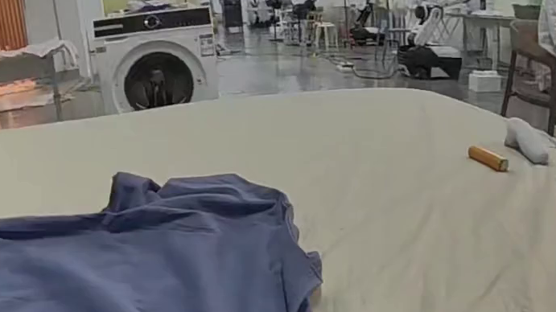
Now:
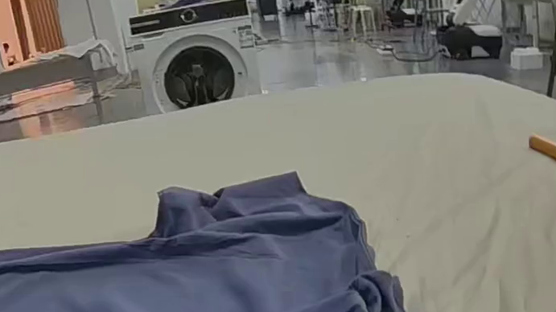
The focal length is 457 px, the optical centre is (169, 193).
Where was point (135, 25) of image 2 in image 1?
[99, 28]
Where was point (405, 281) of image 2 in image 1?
[328, 262]
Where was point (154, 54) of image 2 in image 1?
[115, 57]
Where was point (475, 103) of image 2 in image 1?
[418, 114]
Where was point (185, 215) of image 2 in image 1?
[135, 193]
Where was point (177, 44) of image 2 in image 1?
[139, 49]
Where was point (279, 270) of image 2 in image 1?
[214, 244]
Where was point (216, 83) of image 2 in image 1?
[176, 89]
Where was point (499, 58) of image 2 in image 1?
[457, 79]
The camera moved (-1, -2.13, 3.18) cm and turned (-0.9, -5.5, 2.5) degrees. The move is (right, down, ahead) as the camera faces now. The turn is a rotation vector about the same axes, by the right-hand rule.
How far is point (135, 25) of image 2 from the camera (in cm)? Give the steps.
Match in image 1: (99, 28)
Lens distortion: too large to triangulate
Estimated depth ≈ 211.7 cm
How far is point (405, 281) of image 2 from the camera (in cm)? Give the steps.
Match in image 1: (328, 262)
Lens distortion: too large to triangulate
Estimated depth ≈ 35.4 cm
